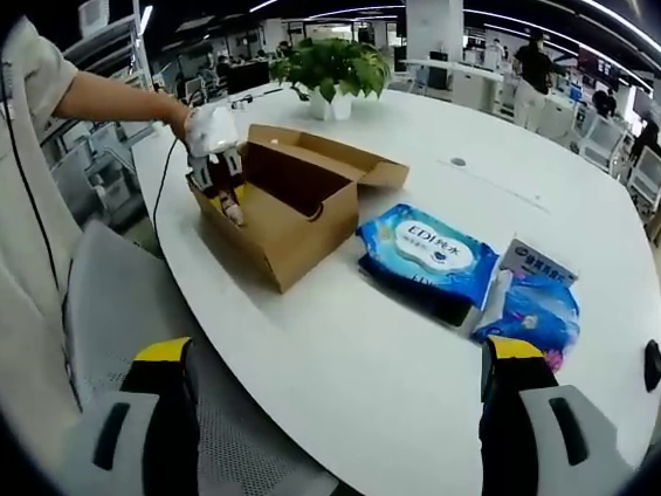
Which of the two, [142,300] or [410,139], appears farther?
[410,139]

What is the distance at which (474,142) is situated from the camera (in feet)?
1.897

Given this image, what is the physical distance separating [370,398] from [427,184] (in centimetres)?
39.3

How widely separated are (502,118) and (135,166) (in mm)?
3366

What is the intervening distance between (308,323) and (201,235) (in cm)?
26.9

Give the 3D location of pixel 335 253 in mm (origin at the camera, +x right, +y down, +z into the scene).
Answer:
(7, 7, 353)

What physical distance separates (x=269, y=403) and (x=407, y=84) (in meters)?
3.077

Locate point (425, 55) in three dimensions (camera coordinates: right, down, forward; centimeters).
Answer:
(200.5, -408.8, 378.0)

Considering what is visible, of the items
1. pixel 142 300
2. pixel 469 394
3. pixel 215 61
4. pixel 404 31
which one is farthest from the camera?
pixel 215 61

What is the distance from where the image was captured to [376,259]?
0.293 m

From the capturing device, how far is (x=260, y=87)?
4.914 feet

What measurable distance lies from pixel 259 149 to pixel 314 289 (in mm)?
304

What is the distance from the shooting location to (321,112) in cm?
73.0

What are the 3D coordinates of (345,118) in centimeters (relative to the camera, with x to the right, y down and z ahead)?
(4.9, -43.2, 74.5)

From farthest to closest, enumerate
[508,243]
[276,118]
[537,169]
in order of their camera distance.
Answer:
[276,118] > [537,169] > [508,243]

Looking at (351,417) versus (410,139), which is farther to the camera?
(410,139)

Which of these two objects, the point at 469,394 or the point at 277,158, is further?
the point at 277,158

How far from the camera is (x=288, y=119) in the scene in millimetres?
796

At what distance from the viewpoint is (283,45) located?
4.653 metres

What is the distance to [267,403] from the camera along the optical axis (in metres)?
0.220

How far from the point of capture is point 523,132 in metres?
0.646

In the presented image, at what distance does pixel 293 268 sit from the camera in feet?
0.997

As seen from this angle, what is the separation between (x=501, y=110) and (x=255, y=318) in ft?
10.468
